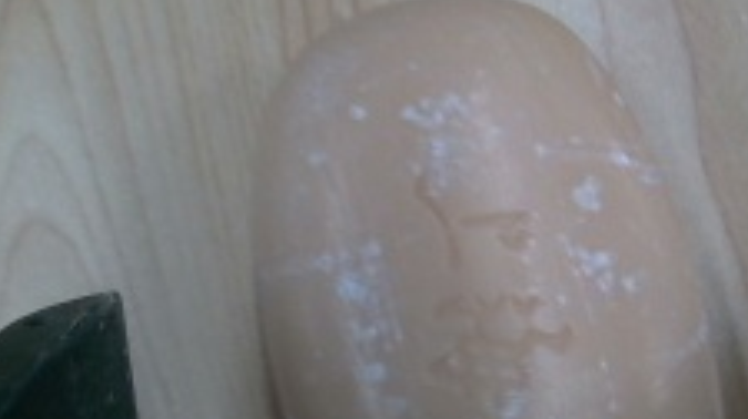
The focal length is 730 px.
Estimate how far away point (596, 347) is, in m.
0.086
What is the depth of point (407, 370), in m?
0.087
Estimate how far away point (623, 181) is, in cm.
9.3
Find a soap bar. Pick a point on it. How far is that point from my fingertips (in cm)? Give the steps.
Where the fingertips would meet: at (474, 324), depth ~ 11.2 cm
Soap bar: at (480, 307), depth ~ 8.7 cm
Forward = object depth - fingertip depth = 8.7 - 11.2 = -2.5 cm
Right of the fingertips ~ -0.1 cm
Down from the fingertips ~ -0.3 cm
Total distance = sqrt(forward**2 + right**2 + down**2) = sqrt((-2.5)**2 + (-0.1)**2 + (-0.3)**2) = 2.5 cm
